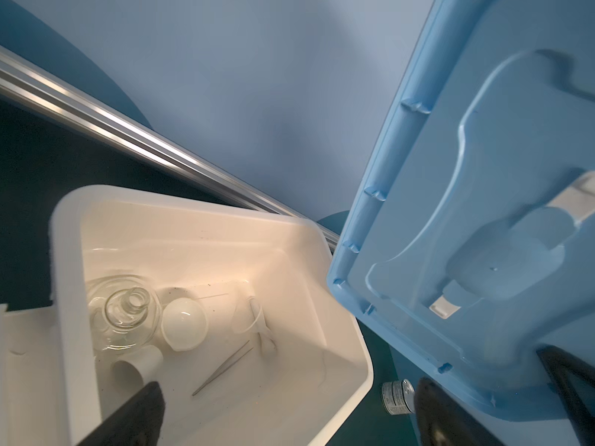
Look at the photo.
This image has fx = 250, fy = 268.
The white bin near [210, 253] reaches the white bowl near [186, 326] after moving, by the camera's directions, 4.0 centimeters left, 9.2 centimeters down and 2.3 centimeters forward.
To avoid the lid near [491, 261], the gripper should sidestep left.
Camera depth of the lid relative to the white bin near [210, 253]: closer.
